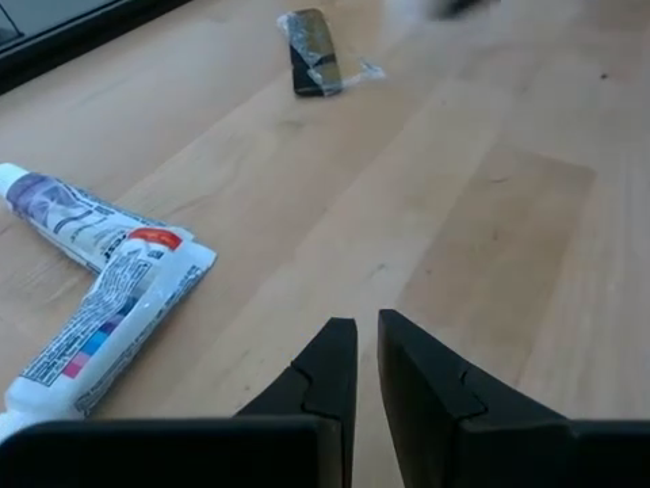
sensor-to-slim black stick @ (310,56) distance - 0.29 m
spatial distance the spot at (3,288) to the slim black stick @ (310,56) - 0.22 m
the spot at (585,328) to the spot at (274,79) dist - 0.22 m
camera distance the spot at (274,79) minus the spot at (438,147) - 0.06 m
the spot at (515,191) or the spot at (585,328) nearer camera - The spot at (585,328)
